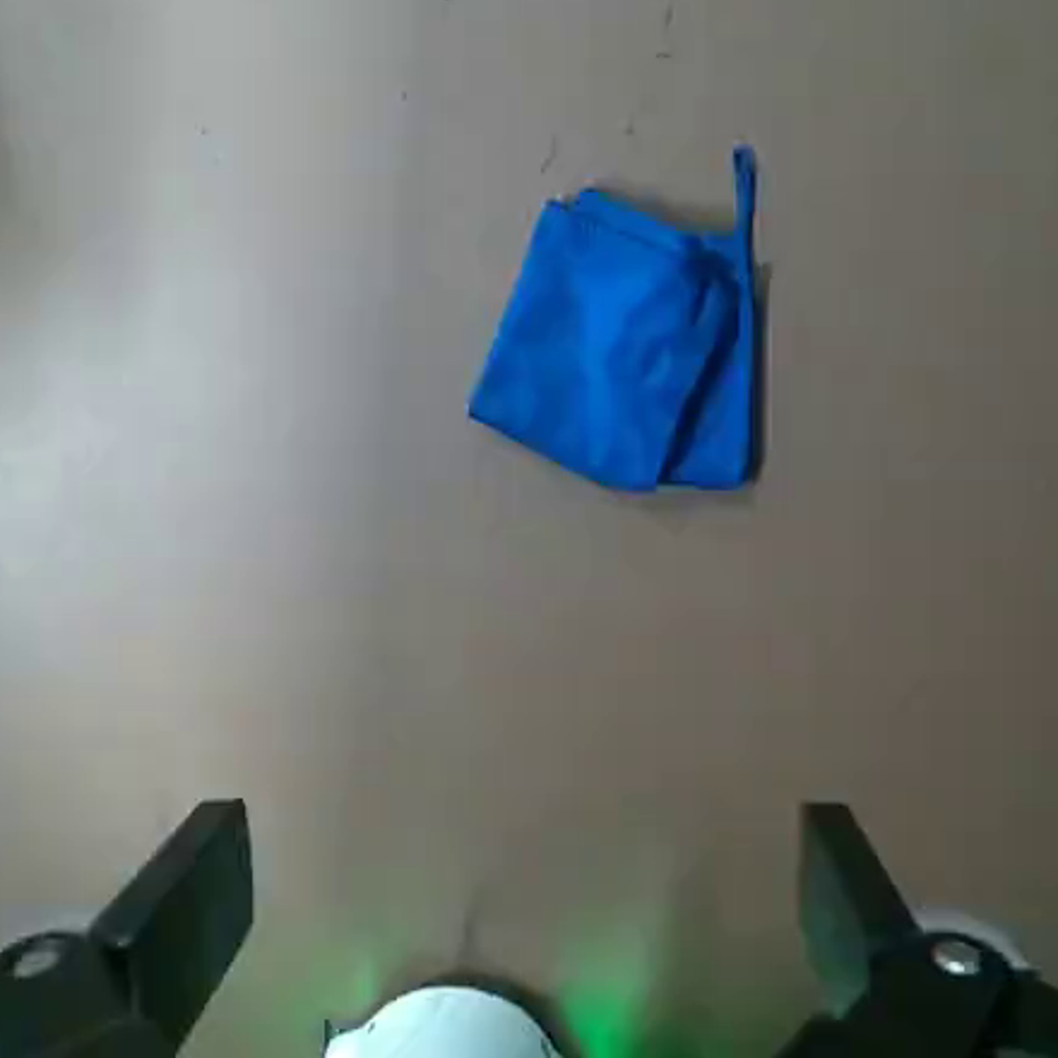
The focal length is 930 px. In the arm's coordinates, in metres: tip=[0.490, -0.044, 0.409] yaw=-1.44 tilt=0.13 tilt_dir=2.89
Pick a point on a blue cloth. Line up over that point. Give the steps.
Blue cloth: pixel (628, 349)
Where the gripper would land: (601, 422)
Offset right in the picture ≈ 0.016 m
Offset up in the picture ≈ 0.041 m
Picture right, in the arm's axes = (cos(yaw), sin(yaw)) = (cos(-1.44), sin(-1.44)) = (0.130, -0.991)
Picture up, in the arm's axes = (-sin(yaw), cos(yaw)) = (0.991, 0.130)
Move = offset right × picture right + offset up × picture up = 0.016 × (0.130, -0.991) + 0.041 × (0.991, 0.130) = (0.043, -0.011) m
Target = tip + move = (0.490, -0.044) + (0.043, -0.011) = (0.533, -0.055) m
Distance to move = √(0.043² + (-0.011)²) = 0.044 m
Lined up to begin with (within 0.02 m)? 0.044 ≥ 0.02, so no
